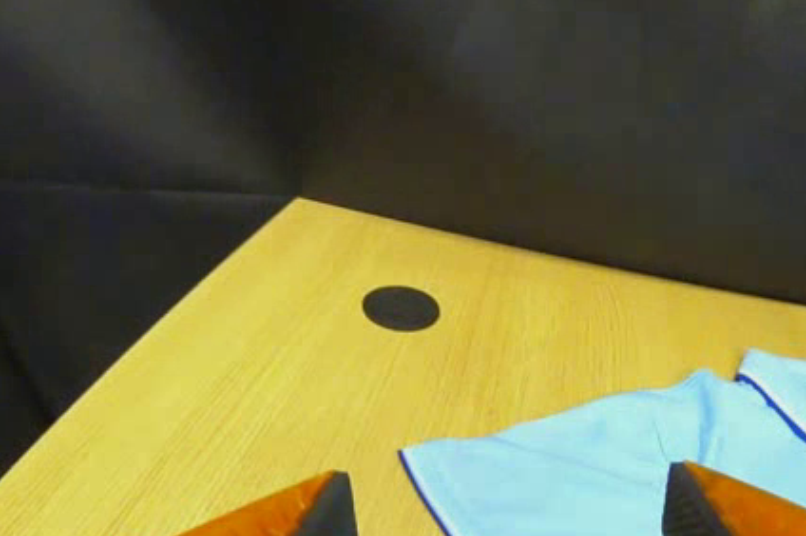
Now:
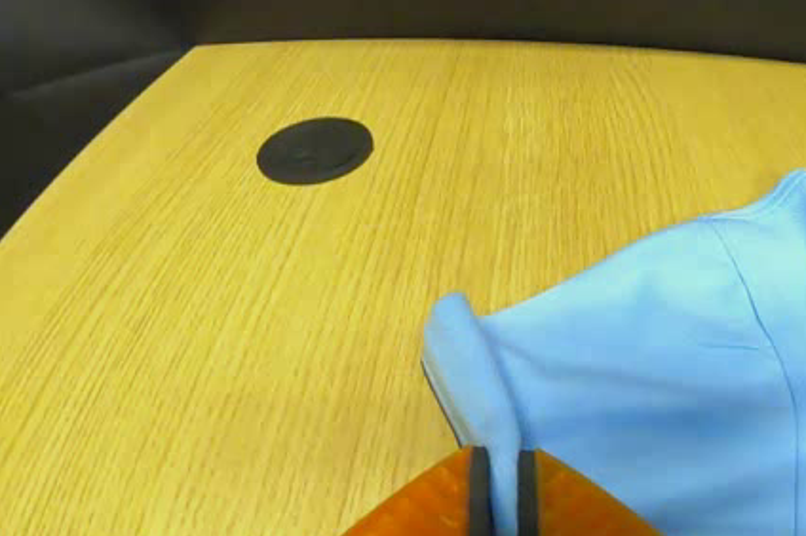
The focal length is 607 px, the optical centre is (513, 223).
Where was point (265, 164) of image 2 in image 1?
[367, 310]
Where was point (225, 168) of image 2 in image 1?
[339, 307]
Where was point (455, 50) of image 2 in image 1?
[493, 250]
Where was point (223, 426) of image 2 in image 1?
[348, 465]
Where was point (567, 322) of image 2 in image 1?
[549, 438]
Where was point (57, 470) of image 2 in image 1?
[227, 475]
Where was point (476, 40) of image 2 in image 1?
[509, 244]
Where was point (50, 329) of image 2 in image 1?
[214, 389]
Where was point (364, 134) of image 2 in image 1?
[433, 304]
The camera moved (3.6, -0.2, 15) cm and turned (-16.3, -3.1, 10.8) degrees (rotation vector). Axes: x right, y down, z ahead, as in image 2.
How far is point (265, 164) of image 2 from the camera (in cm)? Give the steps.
In image 1: (367, 310)
Lens distortion: too large to triangulate
Estimated depth ≈ 25.4 cm
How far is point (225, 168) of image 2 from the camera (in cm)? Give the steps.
In image 1: (339, 307)
Lens distortion: too large to triangulate
Estimated depth ≈ 25.3 cm
